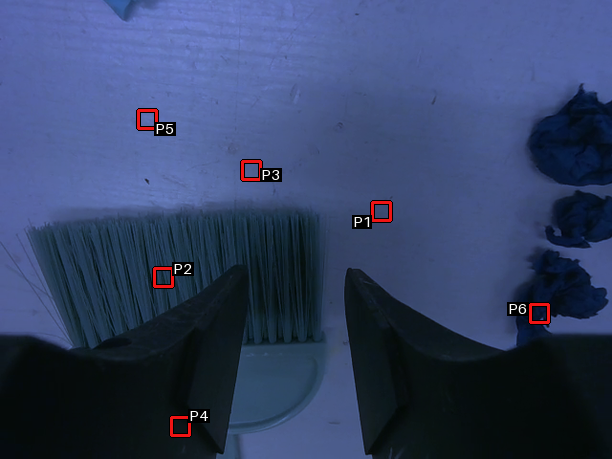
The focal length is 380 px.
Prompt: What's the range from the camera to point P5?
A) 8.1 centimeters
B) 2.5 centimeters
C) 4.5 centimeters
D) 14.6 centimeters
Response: D)

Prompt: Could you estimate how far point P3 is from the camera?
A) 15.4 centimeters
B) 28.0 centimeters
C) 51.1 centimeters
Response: A)

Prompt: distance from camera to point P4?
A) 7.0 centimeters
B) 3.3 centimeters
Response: A)

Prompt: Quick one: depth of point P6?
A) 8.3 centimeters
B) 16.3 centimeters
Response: B)

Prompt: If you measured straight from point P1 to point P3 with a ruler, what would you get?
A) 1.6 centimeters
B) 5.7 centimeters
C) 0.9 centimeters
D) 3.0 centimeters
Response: B)

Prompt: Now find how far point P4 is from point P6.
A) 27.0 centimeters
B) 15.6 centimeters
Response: B)

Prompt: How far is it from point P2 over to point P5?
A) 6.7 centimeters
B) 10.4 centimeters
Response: A)

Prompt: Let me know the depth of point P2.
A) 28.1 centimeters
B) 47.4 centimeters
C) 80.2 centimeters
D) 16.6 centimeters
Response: D)

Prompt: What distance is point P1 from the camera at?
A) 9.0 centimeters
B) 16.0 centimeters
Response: B)

